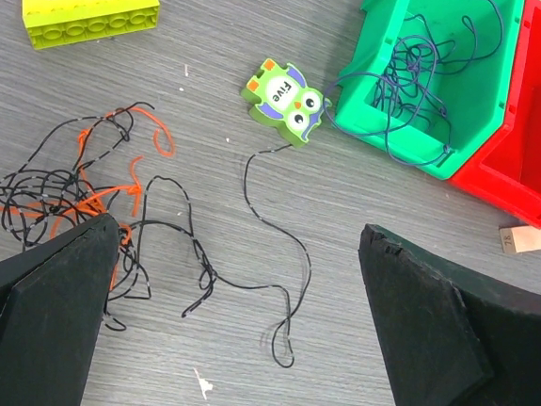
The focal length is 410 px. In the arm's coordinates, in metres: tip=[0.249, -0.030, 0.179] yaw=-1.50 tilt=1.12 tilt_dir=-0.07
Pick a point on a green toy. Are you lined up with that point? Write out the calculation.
Green toy: at (289, 109)
Where the gripper would land if it went straight down: (174, 253)
Error right in the picture ≈ 0.087 m
Error up in the picture ≈ 0.119 m
Picture right, in the arm's axes = (cos(yaw), sin(yaw)) = (cos(-1.50), sin(-1.50)) = (0.071, -0.997)
Picture up, in the arm's axes = (-sin(yaw), cos(yaw)) = (0.997, 0.071)
Move = error right * picture right + error up * picture up = 0.087 * (0.071, -0.997) + 0.119 * (0.997, 0.071) = (0.125, -0.078) m
Goal = tip + move = (0.249, -0.030) + (0.125, -0.078) = (0.374, -0.108) m
Length of the move = sqrt(0.125^2 + (-0.078)^2) = 0.147 m
Lined up (within 0.02 m)? 0.147 >= 0.02, so no
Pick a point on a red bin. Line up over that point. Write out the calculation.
Red bin: at (535, 170)
Where the gripper would land if it went straight down: (174, 253)
Error right in the picture ≈ 0.357 m
Error up in the picture ≈ 0.088 m
Picture right, in the arm's axes = (cos(yaw), sin(yaw)) = (cos(-1.50), sin(-1.50)) = (0.071, -0.997)
Picture up, in the arm's axes = (-sin(yaw), cos(yaw)) = (0.997, 0.071)
Move = error right * picture right + error up * picture up = 0.357 * (0.071, -0.997) + 0.088 * (0.997, 0.071) = (0.113, -0.350) m
Goal = tip + move = (0.249, -0.030) + (0.113, -0.350) = (0.362, -0.380) m
Length of the move = sqrt(0.113^2 + (-0.350)^2) = 0.368 m
Lined up before the move (within 0.02 m)? 0.368 >= 0.02, so no
